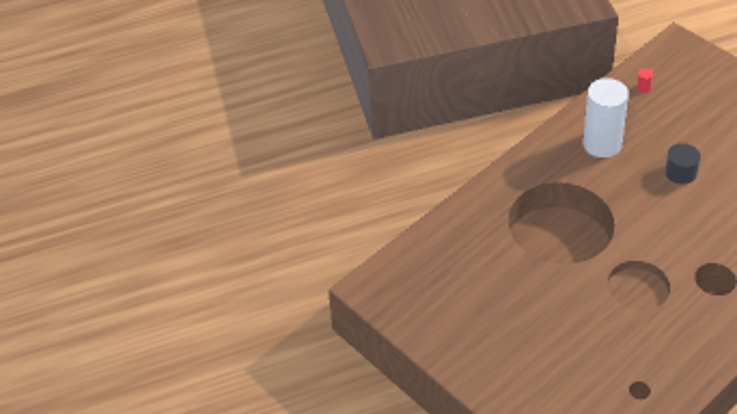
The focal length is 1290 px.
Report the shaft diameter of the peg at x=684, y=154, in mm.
12 mm
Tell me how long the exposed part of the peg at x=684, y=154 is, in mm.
10 mm
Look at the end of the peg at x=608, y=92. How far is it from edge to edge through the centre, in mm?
15 mm
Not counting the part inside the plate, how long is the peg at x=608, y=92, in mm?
29 mm
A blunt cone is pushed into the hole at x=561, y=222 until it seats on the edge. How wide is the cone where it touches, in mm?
40 mm
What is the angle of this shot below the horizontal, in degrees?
49°
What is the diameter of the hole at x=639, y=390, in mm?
7 mm
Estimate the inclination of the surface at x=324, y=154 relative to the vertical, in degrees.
90°
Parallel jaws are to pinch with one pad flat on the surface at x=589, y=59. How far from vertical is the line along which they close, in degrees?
90°
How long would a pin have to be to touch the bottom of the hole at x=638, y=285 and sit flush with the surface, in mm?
5 mm
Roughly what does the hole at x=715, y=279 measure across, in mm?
15 mm
